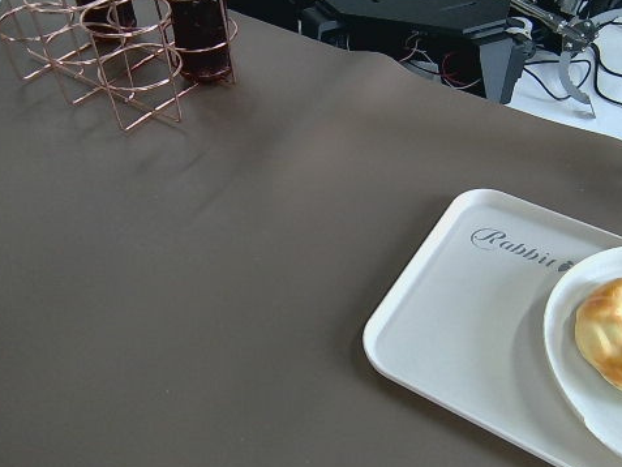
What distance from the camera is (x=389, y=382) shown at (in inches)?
17.41

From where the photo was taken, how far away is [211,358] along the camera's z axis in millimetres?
465

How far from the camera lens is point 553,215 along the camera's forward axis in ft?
1.749

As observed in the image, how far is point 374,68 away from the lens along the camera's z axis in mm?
716

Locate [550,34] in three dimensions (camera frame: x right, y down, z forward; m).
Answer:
(0.352, -0.292, 0.879)

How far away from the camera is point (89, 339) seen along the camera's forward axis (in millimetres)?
483

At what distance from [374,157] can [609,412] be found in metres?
0.322

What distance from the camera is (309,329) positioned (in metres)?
0.478

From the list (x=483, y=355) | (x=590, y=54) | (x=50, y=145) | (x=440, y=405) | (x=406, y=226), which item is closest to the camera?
(x=440, y=405)

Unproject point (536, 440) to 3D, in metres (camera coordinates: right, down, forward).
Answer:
(0.155, 0.142, 0.404)

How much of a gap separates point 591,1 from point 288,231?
24.04 inches

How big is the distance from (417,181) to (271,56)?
27.7 cm

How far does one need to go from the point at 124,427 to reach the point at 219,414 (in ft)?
0.221

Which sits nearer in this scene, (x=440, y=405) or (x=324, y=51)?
(x=440, y=405)

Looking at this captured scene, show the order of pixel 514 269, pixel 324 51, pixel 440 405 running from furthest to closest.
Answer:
pixel 324 51
pixel 514 269
pixel 440 405

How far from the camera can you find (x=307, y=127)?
0.653 metres

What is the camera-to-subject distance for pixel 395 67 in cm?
71.3

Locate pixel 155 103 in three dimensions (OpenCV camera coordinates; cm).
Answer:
(-17.5, -14.6, 69.4)

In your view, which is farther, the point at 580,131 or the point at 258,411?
the point at 580,131

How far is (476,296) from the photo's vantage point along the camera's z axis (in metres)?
0.489

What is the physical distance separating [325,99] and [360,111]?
45mm

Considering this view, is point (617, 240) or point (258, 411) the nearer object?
point (258, 411)

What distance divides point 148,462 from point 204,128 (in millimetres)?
366
